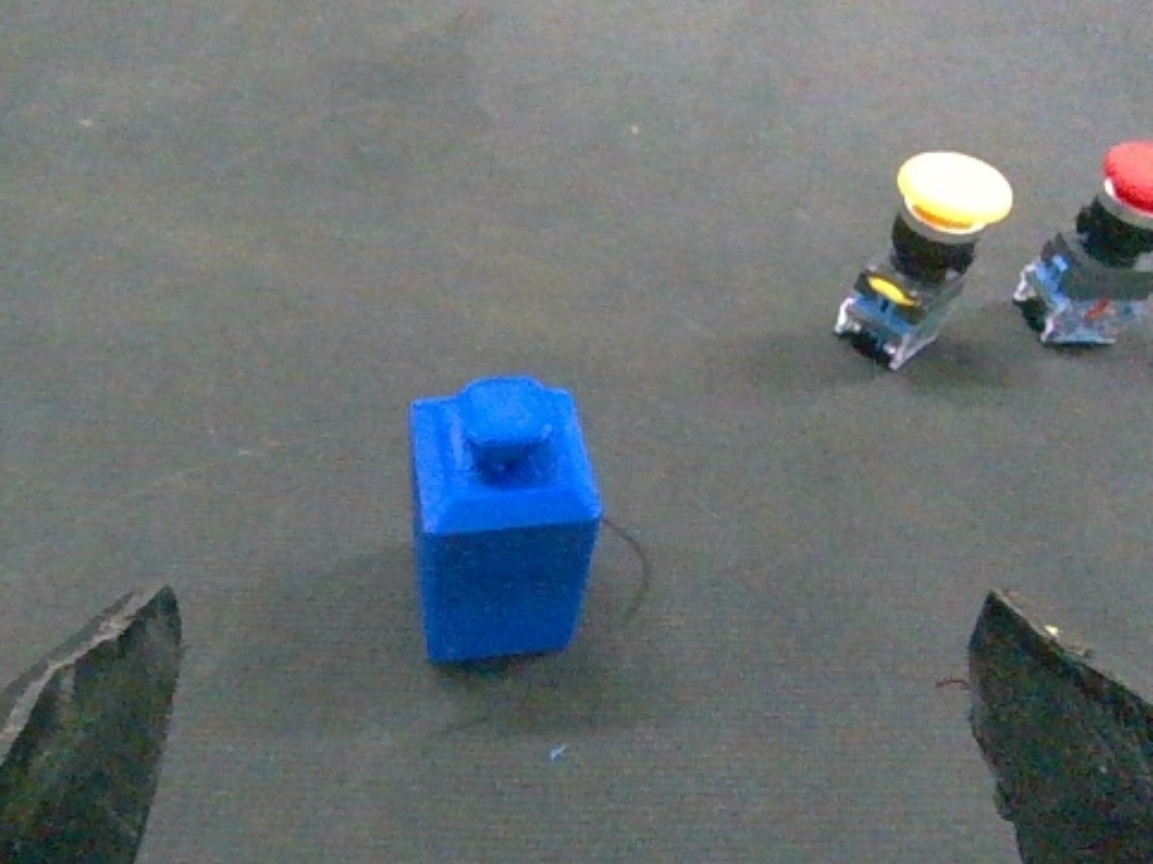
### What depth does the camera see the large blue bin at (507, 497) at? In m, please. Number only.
0.240

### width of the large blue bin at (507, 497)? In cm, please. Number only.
4.6

